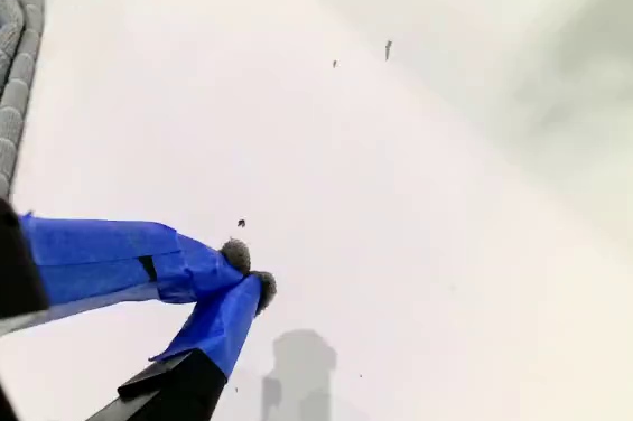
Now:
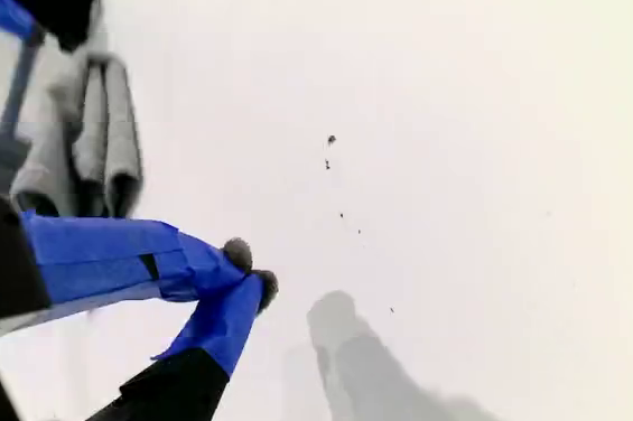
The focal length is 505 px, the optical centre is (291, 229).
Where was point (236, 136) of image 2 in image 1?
[169, 175]
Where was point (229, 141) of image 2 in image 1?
[160, 176]
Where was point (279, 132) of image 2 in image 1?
[209, 195]
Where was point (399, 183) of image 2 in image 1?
[289, 291]
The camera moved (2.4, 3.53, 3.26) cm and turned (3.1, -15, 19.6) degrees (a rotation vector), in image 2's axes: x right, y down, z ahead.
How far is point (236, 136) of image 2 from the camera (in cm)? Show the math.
In image 1: (169, 175)
Lens distortion: small
Corrected for the turn = (169, 175) rotated by (-3.1, 15, -19.6) degrees = (295, 224)
Parallax in y = 224 − 136 = 88 px
Pixels from centre = 224 − 229 = -5 px
Depth = (focal length × move down − pixels from centre × move ahead) / parallax = (505 × 3.53 − (-5) × 3.26) / 88 = (1782.65 − (-16.3)) / 88 = 1798.95 / 88 = 20.4 cm
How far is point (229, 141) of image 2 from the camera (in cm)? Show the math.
In image 1: (160, 176)
Lens distortion: small
Corrected for the turn = (160, 176) rotated by (-3.1, 15, -19.6) degrees = (288, 228)
Parallax in y = 228 − 141 = 87 px
Pixels from centre = 228 − 229 = -1 px
Depth = (focal length × move down − pixels from centre × move ahead) / parallax = (505 × 3.53 − (-1) × 3.26) / 87 = (1782.65 − (-3.26)) / 87 = 1785.91 / 87 = 20.5 cm
